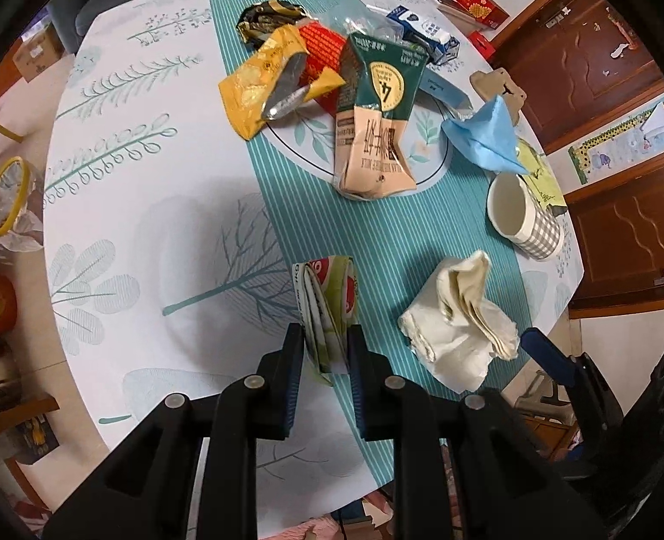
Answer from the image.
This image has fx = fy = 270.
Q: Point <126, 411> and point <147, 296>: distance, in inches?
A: About 3.3 in apart.
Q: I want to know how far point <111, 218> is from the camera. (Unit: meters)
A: 0.125 m, roughly.
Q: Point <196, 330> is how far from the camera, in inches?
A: The camera is 5.6 in from point <196, 330>.
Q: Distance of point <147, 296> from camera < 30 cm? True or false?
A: true
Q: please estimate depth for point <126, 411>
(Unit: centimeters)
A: The camera is 11.6 cm from point <126, 411>.
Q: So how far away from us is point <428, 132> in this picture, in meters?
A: Point <428, 132> sits about 0.224 m away.
